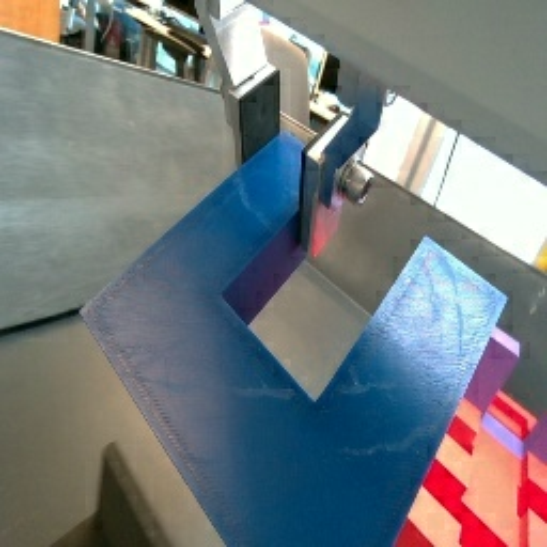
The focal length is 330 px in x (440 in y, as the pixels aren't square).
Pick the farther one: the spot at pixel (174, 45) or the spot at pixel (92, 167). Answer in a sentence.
That would be the spot at pixel (174, 45).
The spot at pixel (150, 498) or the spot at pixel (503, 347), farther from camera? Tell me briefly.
The spot at pixel (503, 347), I'd say.
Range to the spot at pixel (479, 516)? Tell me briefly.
About 24.3 centimetres from the camera.
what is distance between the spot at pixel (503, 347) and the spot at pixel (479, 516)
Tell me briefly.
Best guess: 12.1 centimetres.
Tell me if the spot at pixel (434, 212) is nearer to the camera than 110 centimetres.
Yes.
